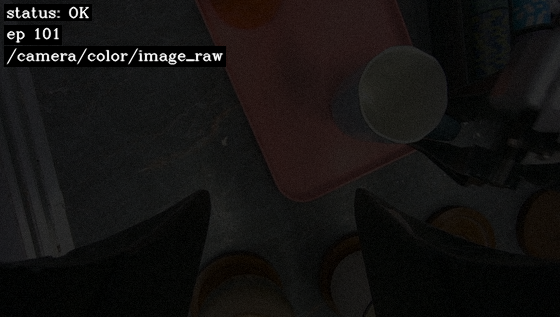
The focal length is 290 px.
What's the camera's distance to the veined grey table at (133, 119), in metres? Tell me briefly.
Estimated at 0.315 m.
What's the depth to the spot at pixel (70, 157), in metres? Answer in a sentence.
The spot at pixel (70, 157) sits about 0.308 m away.
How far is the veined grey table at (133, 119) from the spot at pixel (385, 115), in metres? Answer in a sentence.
I get 0.280 m.
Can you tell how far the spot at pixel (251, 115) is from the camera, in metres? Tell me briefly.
0.332 m.
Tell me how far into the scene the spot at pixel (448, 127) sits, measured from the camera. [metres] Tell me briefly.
Roughly 0.258 m.
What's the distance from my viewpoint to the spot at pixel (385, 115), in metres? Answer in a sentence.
The depth is 0.315 m.
